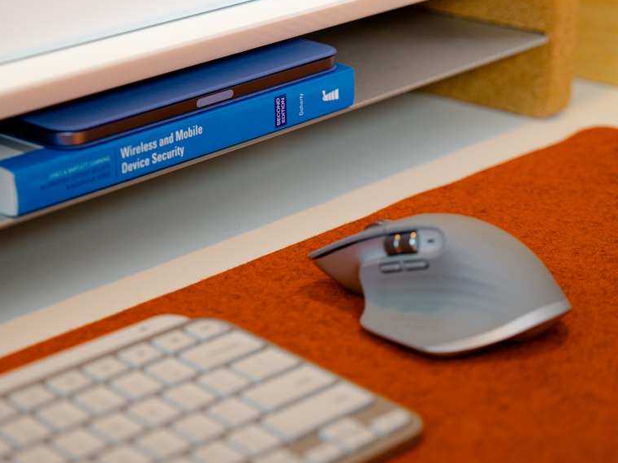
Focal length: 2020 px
Now find how far the blue book at pixel (114, 156) is from the white wireless mouse at pixel (444, 282). Use a full sentence. -> Taking depth into account, the white wireless mouse at pixel (444, 282) and the blue book at pixel (114, 156) are 18.1 cm apart.
